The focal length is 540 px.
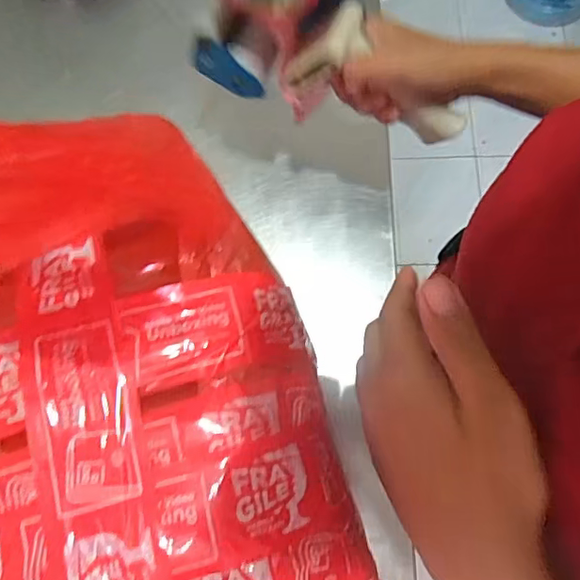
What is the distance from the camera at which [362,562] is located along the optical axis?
25.9 cm

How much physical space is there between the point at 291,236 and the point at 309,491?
0.344m

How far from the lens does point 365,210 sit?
0.551 metres

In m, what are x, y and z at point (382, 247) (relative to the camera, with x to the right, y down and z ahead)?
(0.099, -0.046, 0.556)

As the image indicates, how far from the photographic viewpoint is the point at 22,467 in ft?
0.783

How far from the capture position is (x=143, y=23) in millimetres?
613

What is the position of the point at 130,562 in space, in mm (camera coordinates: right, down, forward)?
(-64, 110, 227)

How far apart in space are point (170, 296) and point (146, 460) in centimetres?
7.3

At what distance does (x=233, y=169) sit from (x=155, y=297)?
0.332 metres

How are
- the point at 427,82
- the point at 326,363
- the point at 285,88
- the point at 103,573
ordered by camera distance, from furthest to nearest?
the point at 326,363 → the point at 285,88 → the point at 427,82 → the point at 103,573

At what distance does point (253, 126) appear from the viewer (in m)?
0.584

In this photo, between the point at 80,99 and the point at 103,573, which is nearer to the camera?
the point at 103,573

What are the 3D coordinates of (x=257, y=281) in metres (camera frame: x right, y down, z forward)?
(-0.015, -0.005, 0.274)

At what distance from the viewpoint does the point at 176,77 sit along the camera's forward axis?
603 millimetres

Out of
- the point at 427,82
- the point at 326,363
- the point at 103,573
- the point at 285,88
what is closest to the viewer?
the point at 103,573

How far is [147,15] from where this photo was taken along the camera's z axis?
2.015 feet

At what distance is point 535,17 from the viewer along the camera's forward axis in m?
1.391

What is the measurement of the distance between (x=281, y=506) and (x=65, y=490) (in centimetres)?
9.2

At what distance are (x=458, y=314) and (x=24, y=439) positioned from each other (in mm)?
192

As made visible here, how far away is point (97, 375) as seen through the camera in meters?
0.248

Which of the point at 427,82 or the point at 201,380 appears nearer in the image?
the point at 201,380
